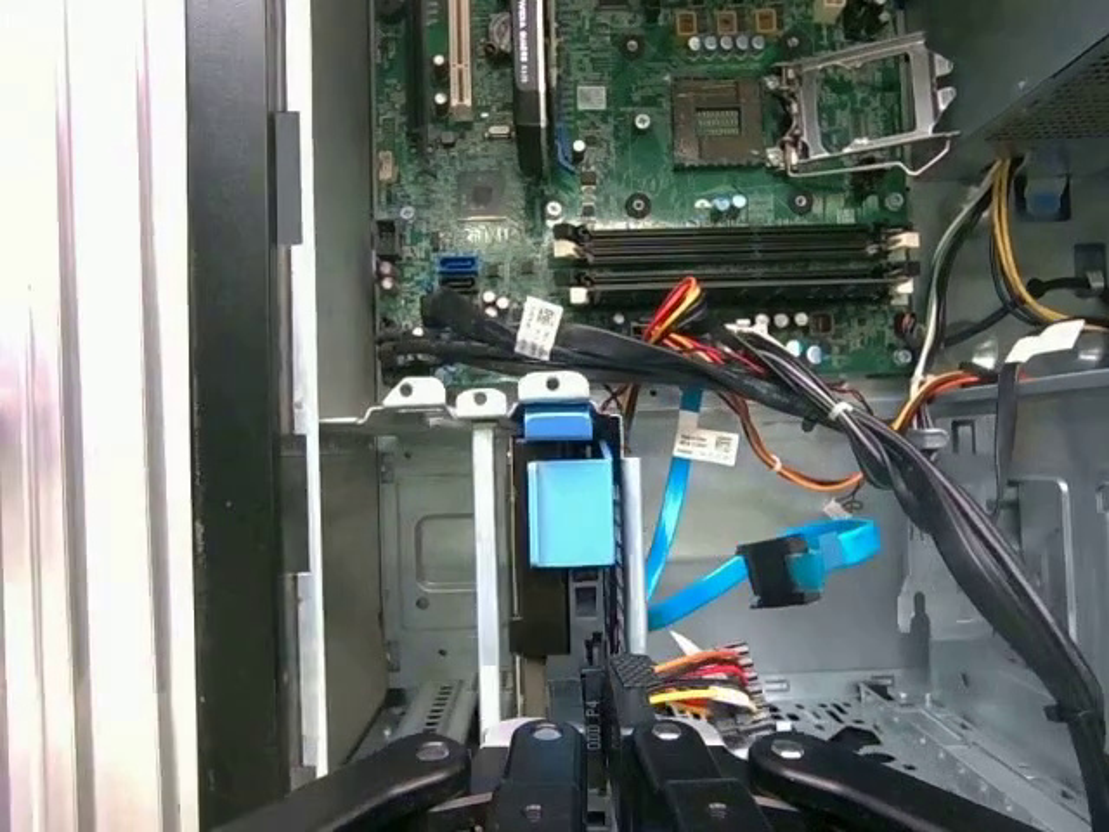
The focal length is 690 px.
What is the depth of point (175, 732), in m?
0.325
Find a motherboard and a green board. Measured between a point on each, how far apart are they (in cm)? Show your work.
Motherboard: pixel (579, 151), depth ~ 30.4 cm
Green board: pixel (428, 182), depth ~ 31.3 cm
Difference across the image ~ 6.9 cm
Depth difference = 31.3 - 30.4 = 0.9 cm
Straight-line distance = sqrt(difference across the image**2 + depth difference**2) = sqrt(6.9**2 + 0.9**2) = 7.0 cm
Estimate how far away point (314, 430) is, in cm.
16.0
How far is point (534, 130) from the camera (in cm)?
25.2
